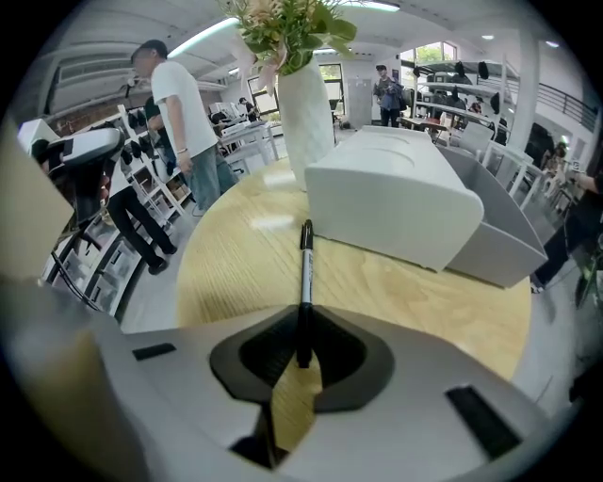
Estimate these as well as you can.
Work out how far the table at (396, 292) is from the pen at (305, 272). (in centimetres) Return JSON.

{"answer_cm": 8.7}

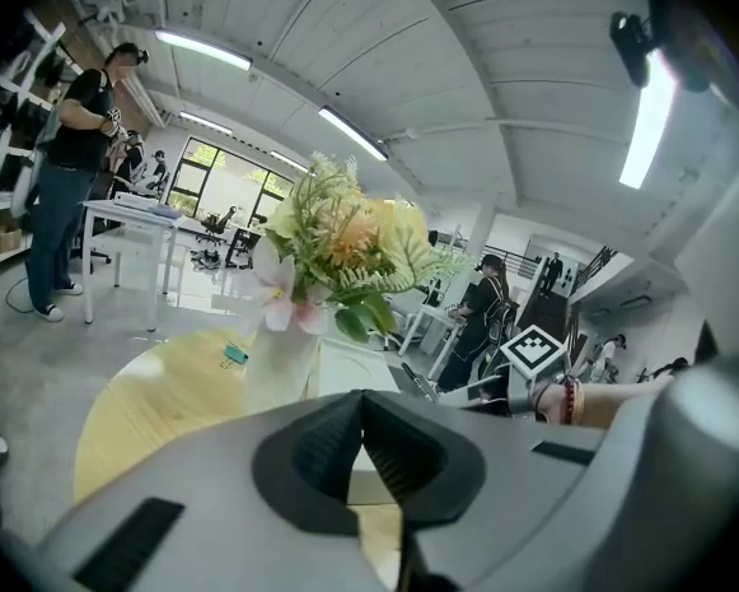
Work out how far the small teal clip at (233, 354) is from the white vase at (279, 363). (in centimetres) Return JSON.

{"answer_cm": 19.4}

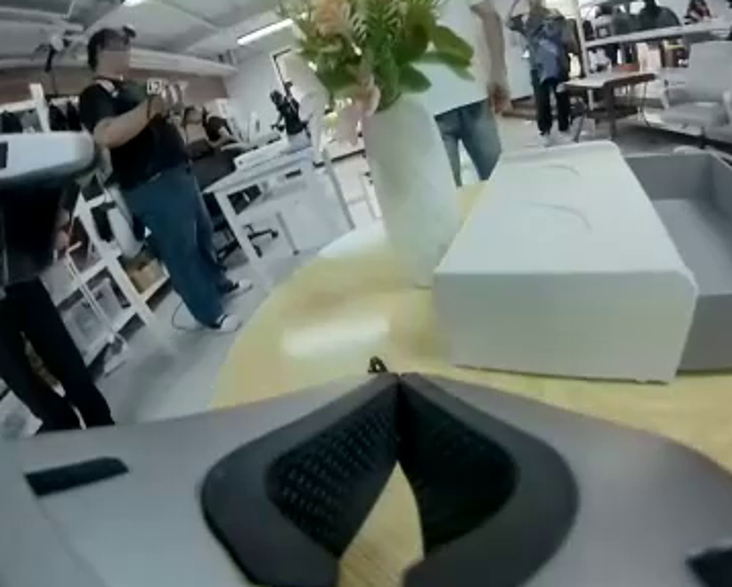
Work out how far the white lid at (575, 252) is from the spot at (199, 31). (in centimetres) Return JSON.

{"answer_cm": 538.8}

